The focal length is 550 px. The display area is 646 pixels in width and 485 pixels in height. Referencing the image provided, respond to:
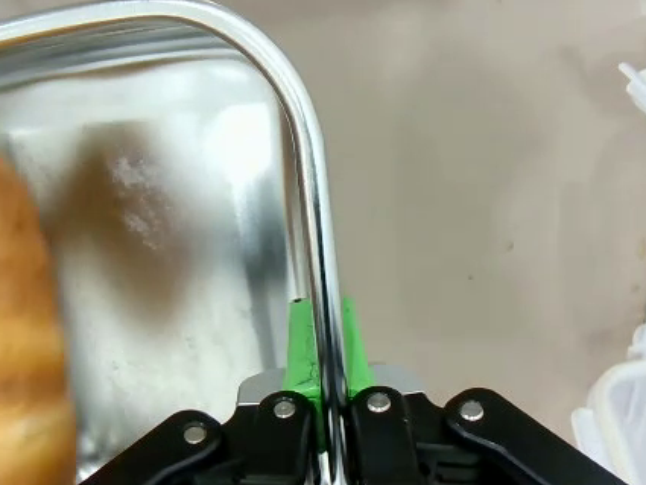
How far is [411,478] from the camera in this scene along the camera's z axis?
8.6 centimetres

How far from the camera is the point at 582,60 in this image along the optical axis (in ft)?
0.795

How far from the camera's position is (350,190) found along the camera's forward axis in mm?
274

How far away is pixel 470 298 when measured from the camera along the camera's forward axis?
288 mm

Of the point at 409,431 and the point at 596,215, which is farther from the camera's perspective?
the point at 596,215

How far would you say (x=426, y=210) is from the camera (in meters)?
0.274

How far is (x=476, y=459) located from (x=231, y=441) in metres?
0.047

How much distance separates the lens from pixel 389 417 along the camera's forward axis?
103mm

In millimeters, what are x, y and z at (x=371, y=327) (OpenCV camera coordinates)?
(26, 46, 298)

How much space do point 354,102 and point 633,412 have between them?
0.258m

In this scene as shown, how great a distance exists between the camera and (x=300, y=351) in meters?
0.129

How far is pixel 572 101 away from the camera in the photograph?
0.820 feet

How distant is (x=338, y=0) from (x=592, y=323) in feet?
0.726

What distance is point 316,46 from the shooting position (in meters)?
0.252

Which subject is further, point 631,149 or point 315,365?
point 631,149

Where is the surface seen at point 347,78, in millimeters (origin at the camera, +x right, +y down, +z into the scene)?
(11, -78, 256)

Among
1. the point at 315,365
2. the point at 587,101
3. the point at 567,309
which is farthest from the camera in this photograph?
the point at 567,309

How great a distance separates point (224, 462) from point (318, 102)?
0.196 metres

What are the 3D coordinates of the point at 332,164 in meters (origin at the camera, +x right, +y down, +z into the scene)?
(0.004, -0.038, 0.270)

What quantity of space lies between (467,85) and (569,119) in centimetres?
5.5

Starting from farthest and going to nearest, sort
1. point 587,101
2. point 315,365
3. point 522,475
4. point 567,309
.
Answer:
point 567,309 > point 587,101 > point 315,365 > point 522,475

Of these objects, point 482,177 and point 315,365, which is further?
point 482,177

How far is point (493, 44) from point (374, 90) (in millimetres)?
62
